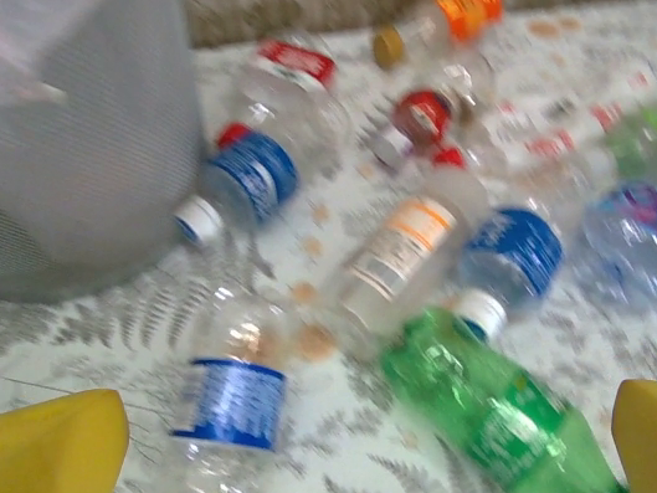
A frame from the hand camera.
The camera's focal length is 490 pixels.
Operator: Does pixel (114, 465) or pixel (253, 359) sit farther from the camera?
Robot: pixel (253, 359)
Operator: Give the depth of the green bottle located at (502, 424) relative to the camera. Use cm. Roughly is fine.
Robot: 25 cm
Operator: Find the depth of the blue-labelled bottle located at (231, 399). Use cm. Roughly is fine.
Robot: 26 cm
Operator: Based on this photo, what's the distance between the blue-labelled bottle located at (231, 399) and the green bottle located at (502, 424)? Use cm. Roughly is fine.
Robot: 14 cm
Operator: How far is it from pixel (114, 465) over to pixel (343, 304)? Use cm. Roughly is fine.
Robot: 21 cm
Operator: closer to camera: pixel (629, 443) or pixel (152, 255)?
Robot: pixel (629, 443)
